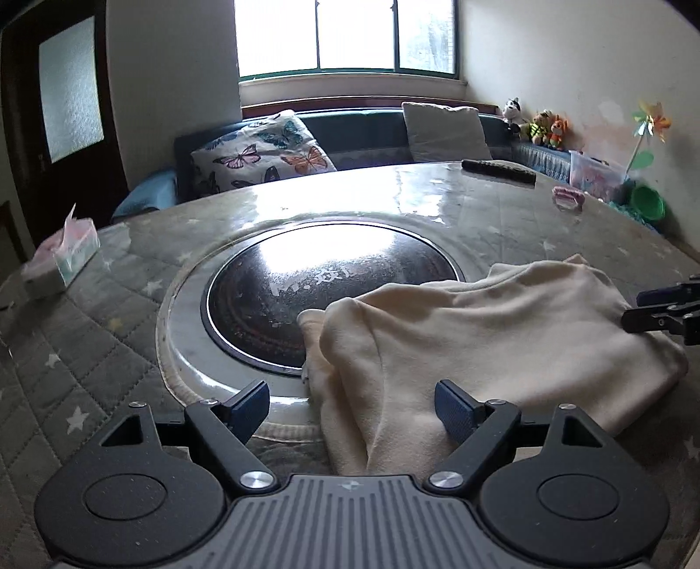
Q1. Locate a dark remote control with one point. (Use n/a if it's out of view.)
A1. x=499, y=171

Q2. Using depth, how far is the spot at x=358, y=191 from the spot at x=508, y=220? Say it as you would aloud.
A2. Nine inches

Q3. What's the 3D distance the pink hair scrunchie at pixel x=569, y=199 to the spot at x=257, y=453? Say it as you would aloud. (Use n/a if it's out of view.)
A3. Twenty-five inches

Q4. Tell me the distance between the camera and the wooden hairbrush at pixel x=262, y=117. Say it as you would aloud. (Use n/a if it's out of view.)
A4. n/a

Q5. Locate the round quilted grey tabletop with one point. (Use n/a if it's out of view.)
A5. x=110, y=350

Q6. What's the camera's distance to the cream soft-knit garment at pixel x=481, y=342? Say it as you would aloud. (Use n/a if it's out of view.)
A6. Seven inches

